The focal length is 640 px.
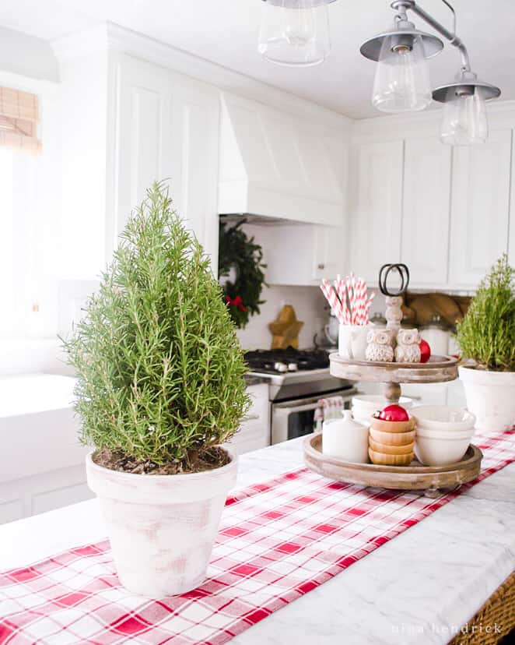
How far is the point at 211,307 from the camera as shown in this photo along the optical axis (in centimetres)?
85

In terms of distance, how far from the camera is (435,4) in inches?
90.0

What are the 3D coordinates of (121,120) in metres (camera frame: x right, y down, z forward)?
(-0.58, -0.86, 2.73)

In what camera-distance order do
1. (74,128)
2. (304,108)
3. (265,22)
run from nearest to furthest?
1. (265,22)
2. (74,128)
3. (304,108)

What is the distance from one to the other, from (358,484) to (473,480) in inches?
10.2

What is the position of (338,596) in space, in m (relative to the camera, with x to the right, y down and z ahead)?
(0.11, 0.36, 0.86)

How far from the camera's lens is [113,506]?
81 centimetres

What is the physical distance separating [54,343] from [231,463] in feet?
7.39

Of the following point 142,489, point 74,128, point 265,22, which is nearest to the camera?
point 142,489

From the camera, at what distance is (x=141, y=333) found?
2.65ft

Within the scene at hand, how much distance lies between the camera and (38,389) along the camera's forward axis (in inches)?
99.4

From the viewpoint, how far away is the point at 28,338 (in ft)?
9.71

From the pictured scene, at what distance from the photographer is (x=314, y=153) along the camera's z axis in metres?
3.69

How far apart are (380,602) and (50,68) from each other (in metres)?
2.73

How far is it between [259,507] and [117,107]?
206 cm

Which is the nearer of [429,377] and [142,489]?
[142,489]

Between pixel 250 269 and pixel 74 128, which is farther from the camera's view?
pixel 250 269

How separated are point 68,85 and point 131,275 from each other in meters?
2.36

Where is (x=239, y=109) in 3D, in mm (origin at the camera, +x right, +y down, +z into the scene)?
(-92, -1075, 3250)

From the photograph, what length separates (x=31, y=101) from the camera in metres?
2.81

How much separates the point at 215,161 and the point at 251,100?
44cm

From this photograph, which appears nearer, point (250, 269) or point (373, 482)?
point (373, 482)

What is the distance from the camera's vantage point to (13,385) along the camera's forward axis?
8.32 ft
